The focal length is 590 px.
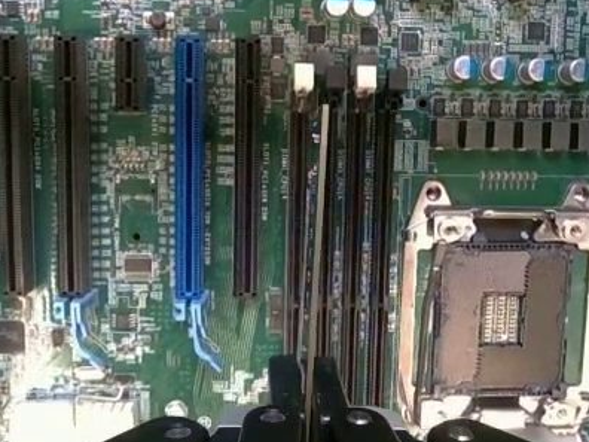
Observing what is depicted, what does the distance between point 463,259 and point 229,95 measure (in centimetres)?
10.4

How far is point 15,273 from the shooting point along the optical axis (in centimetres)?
19.8

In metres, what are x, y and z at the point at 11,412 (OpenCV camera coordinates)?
(-0.106, 0.072, 0.214)

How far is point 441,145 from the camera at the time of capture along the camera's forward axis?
8.31 inches

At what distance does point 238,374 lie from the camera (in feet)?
0.722

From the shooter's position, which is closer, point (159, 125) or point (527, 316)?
point (159, 125)

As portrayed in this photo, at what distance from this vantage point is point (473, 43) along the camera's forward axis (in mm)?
211

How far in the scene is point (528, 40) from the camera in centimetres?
21.4

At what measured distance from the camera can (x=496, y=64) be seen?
20.5 cm

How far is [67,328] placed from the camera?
0.697ft

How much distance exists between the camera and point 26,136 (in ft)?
0.641

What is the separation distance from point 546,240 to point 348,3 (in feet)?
0.372

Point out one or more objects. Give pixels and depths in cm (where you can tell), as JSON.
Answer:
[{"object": "ram", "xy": [322, 176]}, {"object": "processor socket", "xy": [504, 316], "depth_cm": 22.6}]

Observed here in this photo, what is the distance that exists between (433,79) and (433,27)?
0.73 inches

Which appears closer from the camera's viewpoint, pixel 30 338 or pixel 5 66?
pixel 5 66

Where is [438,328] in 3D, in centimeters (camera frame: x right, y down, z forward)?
(5.3, 4.0, 22.3)

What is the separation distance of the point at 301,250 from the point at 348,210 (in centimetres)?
2.3
